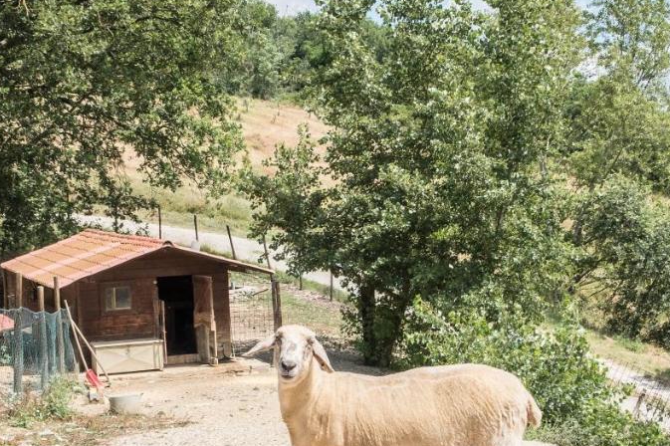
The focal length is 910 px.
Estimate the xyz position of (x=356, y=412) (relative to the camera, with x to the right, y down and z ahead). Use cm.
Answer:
(21, 176, 850)

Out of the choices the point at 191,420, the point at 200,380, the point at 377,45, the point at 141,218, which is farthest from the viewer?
the point at 377,45

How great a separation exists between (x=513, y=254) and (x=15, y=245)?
13.7 meters

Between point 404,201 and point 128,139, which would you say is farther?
point 128,139

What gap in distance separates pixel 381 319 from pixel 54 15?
35.0 feet

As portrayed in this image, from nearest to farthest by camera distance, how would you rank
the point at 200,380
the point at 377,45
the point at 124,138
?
the point at 200,380 < the point at 124,138 < the point at 377,45

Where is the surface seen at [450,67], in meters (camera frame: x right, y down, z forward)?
(2.72, -3.67, 21.21)

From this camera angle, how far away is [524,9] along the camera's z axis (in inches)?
831

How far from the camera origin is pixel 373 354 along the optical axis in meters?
22.8

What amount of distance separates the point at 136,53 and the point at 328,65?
5.24 m

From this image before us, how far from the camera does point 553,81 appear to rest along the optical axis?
20.9m

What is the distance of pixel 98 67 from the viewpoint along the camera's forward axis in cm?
2474

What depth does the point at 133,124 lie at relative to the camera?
2605cm

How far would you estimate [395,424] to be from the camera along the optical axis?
27.6 ft

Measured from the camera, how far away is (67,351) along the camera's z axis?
62.5ft

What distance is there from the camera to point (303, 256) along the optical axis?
2252 cm

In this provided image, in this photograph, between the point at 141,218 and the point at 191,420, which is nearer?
the point at 191,420

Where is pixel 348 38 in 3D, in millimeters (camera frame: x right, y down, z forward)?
(354, -4483, 22099)

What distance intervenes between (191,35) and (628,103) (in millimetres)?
19350

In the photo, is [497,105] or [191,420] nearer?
[191,420]

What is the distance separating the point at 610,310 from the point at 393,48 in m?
18.0

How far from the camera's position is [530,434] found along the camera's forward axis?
14.4 m

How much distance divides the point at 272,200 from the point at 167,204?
25.7m
